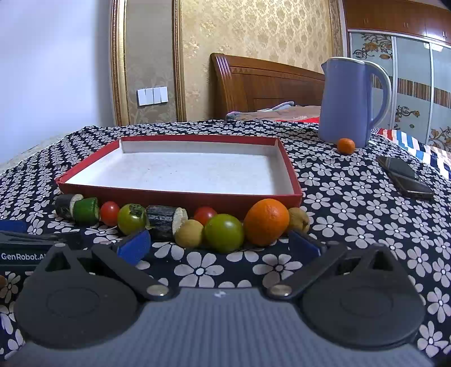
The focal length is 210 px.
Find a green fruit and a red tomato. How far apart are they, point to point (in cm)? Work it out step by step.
Green fruit: at (224, 232), depth ~ 16.9 cm
Red tomato: at (110, 209), depth ~ 20.7 cm
Difference across the image ~ 12.4 cm
Depth difference = 20.7 - 16.9 = 3.8 cm
Straight-line distance = sqrt(difference across the image**2 + depth difference**2) = sqrt(12.4**2 + 3.8**2) = 13.0 cm
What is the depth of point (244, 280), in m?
0.142
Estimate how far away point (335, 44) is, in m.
2.062
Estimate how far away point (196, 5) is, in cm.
100.6
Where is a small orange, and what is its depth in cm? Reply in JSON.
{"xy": [345, 145], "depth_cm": 39.4}
